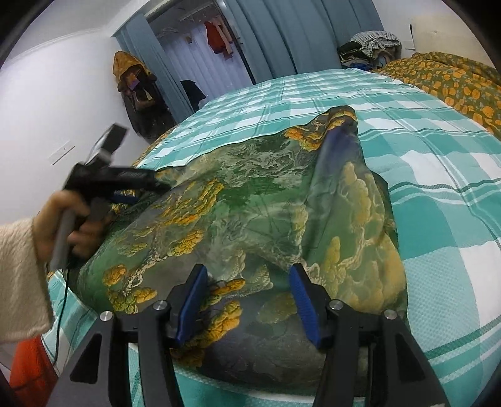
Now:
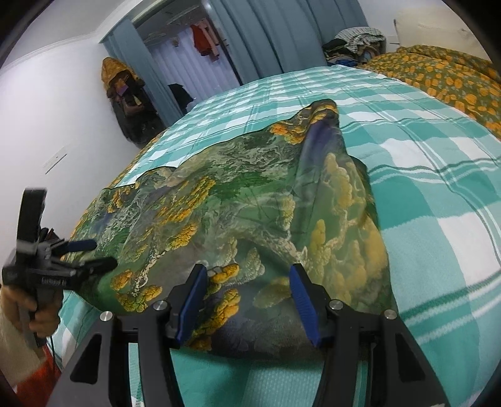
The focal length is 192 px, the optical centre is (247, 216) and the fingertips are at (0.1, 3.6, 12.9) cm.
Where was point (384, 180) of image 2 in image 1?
[405, 201]
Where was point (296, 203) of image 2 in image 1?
[309, 214]
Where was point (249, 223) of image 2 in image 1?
[259, 237]
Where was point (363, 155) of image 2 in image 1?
[382, 168]
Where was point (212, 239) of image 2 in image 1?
[218, 249]
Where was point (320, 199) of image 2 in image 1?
[336, 213]
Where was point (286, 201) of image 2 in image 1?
[299, 212]
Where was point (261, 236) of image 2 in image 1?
[272, 253]
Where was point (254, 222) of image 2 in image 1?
[264, 236]
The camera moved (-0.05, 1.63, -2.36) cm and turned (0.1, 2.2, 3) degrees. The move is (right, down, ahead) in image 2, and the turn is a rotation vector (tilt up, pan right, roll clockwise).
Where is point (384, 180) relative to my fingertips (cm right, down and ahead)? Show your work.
Same point in image 1: (405, 201)
Lens distortion: too large to triangulate
Estimated depth ~ 17.6 cm
Right of the camera ~ 15.6 cm
Down from the camera ~ -4.1 cm
Offset = (right, down, depth) - fingertips = (15.6, -4.1, 17.6) - (0.1, 3.6, 12.9) = (15.5, -7.7, 4.7) cm
Between the fingers? no
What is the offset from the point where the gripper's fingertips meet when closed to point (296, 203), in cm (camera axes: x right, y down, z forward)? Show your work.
Same point in image 1: (309, 214)
Lens distortion: small
Without the rotation = (309, 214) rotated by (-0.1, -2.2, -3) degrees = (301, 211)
Parallax in y = 211 - 203 = 8 px, too small to triangulate
Estimated depth ~ 14.5 cm
Right of the camera = (x - centre x) * depth / focal length = (296 - 247) * 14.5 / 192 = 3.7 cm
Down from the camera = (y - centre y) * depth / focal length = (203 - 216) * 14.5 / 192 = -1.0 cm
Offset = (right, down, depth) - fingertips = (3.7, -1.0, 14.5) - (0.1, 3.6, 12.9) = (3.6, -4.6, 1.6) cm
Between the fingers? no
